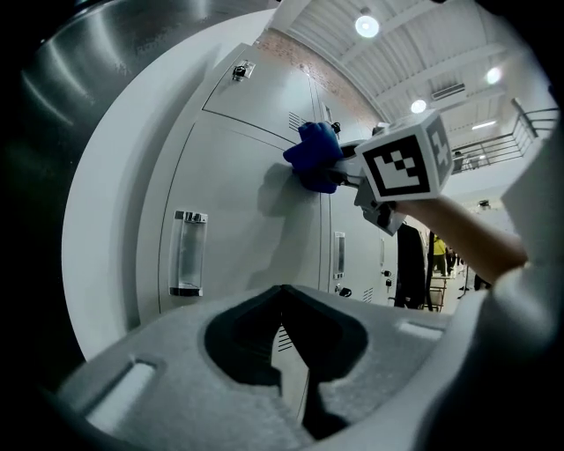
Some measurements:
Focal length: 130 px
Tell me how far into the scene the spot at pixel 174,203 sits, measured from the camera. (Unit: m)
0.142 m or so.
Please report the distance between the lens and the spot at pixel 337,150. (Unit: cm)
It's roughly 17.5 cm from the lens.
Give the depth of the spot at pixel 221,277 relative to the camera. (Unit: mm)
The camera is 162 mm from the spot at pixel 221,277.
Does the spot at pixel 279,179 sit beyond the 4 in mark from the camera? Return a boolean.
true
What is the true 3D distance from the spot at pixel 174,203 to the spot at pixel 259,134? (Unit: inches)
I get 7.3 in.
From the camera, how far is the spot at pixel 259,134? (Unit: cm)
Roughly 21.6 cm.
